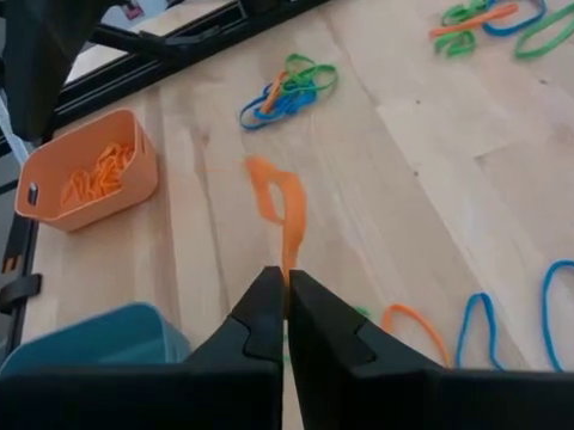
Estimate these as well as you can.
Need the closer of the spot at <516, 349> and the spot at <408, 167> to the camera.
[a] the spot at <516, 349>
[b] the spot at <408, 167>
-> [a]
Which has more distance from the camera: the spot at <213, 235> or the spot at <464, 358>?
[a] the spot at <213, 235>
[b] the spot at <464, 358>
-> [a]
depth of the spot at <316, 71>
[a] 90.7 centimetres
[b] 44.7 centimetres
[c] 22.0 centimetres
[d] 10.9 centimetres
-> [b]
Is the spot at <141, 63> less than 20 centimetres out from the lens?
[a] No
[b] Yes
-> [a]
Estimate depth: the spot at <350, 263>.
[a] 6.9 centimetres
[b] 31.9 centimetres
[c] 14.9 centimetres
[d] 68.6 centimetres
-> [b]
